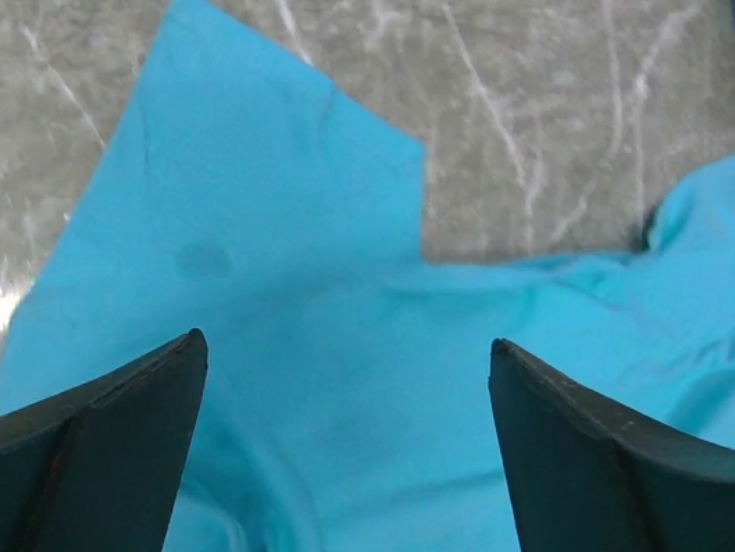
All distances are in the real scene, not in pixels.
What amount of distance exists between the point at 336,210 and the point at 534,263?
144 millimetres

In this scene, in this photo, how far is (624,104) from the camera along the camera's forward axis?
1.362ft

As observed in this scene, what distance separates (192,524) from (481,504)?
18.3 cm

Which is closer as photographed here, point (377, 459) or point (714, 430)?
point (377, 459)

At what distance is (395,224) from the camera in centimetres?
32.9

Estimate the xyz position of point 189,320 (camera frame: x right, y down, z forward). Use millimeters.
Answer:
(-92, 23, 280)

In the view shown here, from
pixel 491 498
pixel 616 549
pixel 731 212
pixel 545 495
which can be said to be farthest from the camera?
pixel 731 212

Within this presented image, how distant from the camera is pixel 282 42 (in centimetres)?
31.1

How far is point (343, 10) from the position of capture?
0.327m

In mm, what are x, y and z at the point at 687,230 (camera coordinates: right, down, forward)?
(256, -37, 434)

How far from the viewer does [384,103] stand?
334 mm

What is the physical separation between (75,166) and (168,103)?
0.185 feet

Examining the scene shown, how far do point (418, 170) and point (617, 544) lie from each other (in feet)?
0.933

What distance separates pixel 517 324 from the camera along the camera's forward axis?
35.9 cm

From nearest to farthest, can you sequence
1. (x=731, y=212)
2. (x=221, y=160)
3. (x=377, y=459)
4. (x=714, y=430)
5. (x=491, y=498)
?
1. (x=221, y=160)
2. (x=377, y=459)
3. (x=491, y=498)
4. (x=714, y=430)
5. (x=731, y=212)

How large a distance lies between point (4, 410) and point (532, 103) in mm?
361

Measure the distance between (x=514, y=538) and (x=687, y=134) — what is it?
34.4 centimetres

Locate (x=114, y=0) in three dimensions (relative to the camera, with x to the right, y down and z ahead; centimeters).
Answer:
(-12.9, -14.1, 27.7)

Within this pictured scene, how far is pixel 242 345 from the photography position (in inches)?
11.39

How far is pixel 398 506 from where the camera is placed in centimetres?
32.0

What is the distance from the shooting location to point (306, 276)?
0.306m

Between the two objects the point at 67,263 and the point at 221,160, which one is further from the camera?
the point at 221,160

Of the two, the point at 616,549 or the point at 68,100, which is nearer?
the point at 616,549
